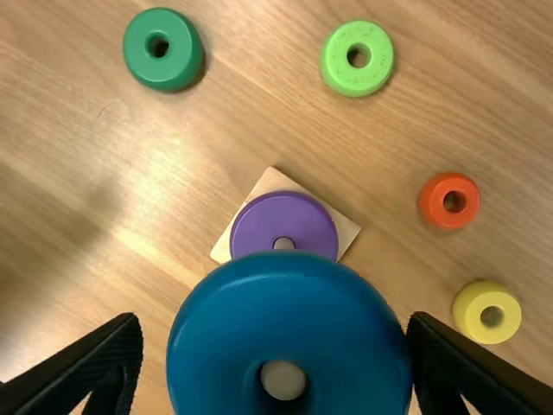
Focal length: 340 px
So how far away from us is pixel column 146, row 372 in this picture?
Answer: About 0.293 metres
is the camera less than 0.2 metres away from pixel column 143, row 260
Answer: Nope
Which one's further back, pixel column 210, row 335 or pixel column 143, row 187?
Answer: Pixel column 143, row 187
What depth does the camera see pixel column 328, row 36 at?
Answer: About 0.240 metres
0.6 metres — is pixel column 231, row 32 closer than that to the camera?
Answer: Yep
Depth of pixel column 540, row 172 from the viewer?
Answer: About 0.259 metres
